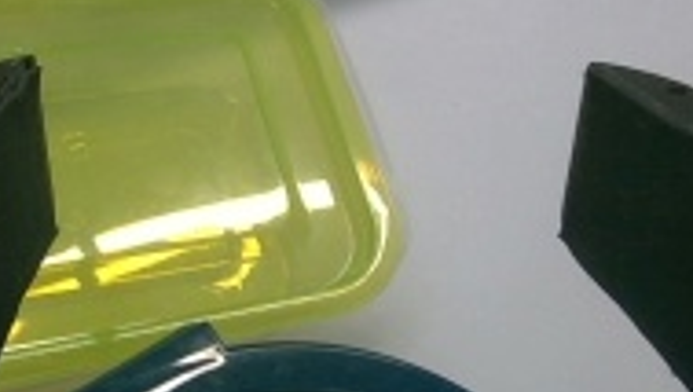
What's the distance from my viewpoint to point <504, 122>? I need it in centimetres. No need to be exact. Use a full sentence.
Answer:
In this image, the depth of point <504, 122> is roughly 30cm.
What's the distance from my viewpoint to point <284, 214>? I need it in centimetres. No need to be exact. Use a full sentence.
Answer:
In this image, the depth of point <284, 214> is roughly 25cm.
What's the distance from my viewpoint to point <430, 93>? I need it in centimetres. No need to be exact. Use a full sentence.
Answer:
In this image, the depth of point <430, 93> is roughly 29cm.
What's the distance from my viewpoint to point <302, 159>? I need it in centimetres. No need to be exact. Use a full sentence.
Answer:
In this image, the depth of point <302, 159> is roughly 26cm.
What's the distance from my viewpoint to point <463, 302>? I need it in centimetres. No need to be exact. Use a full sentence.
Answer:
In this image, the depth of point <463, 302> is roughly 26cm.
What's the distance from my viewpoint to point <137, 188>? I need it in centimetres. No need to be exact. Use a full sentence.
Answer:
In this image, the depth of point <137, 188> is roughly 24cm.
